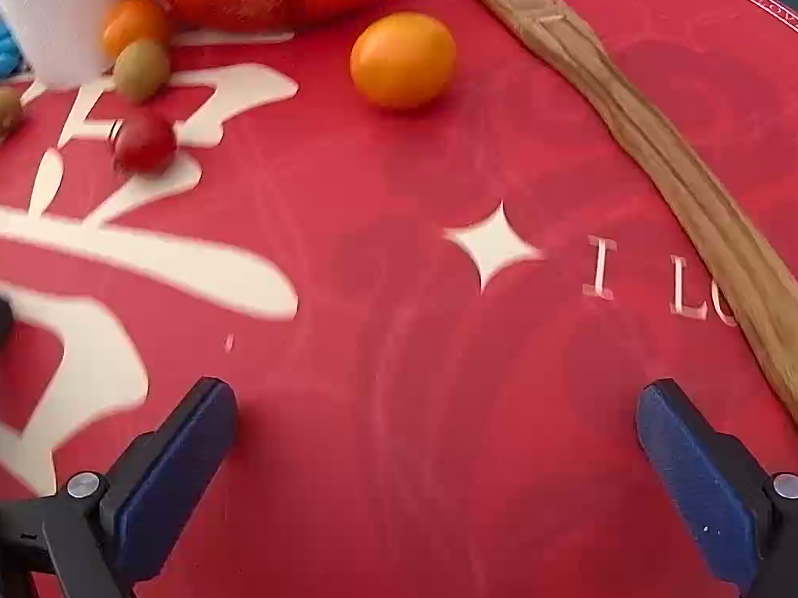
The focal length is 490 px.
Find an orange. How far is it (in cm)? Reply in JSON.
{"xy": [403, 59], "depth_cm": 14.6}
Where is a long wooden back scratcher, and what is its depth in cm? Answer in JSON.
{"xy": [667, 177], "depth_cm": 14.3}
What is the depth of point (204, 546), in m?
0.092
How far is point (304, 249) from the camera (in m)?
0.138
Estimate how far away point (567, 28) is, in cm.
18.4
